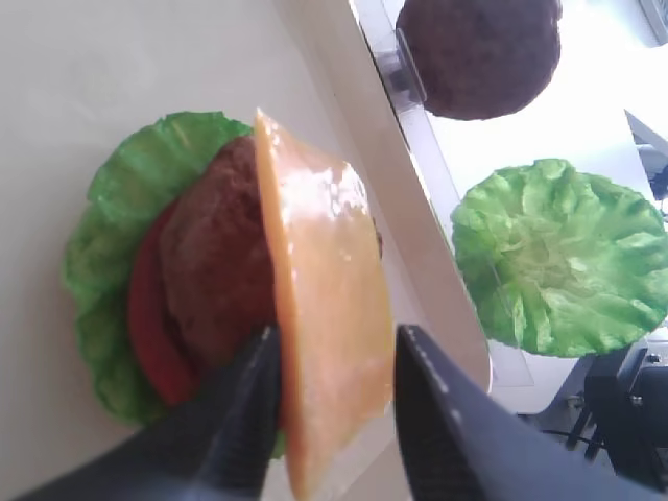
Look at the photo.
what is distance between point (294, 319) and point (12, 103)
[inches] Number only. Answer: 4.9
Check if point (530, 264) is closer to camera than point (271, 339). Write 1 for yes and 0 for no. Answer: 0
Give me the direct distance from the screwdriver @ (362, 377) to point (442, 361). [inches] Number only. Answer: not in this picture
Locate the cheese with one point. Answer: (318, 271)
